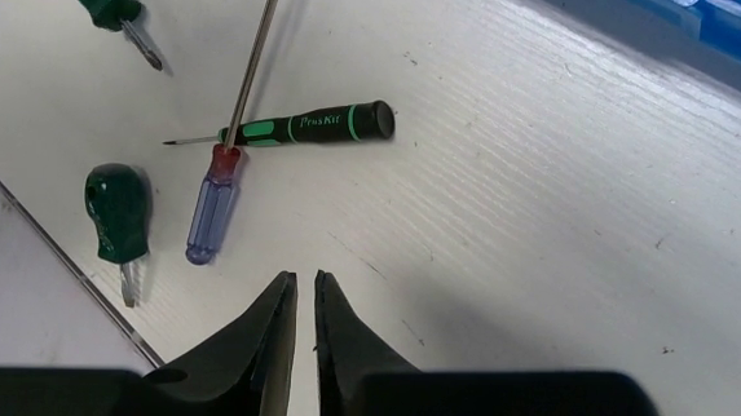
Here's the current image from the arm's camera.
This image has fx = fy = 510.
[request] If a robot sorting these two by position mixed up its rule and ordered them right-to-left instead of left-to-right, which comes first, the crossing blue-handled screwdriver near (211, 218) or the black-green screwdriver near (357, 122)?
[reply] the black-green screwdriver
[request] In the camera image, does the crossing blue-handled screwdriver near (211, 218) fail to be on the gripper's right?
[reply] yes
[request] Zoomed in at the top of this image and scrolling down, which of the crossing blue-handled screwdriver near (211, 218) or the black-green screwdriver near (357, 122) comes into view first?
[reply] the black-green screwdriver
